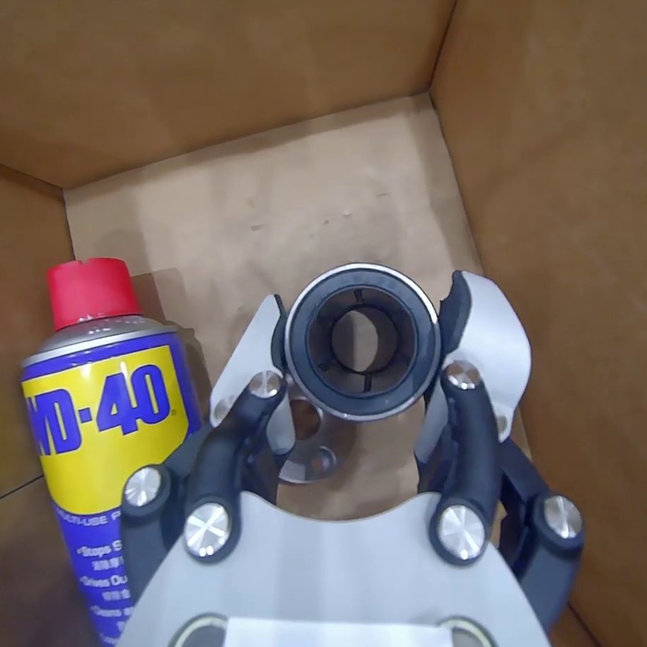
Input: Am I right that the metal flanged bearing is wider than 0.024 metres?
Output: Yes
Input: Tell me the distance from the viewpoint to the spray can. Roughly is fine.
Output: About 0.12 metres
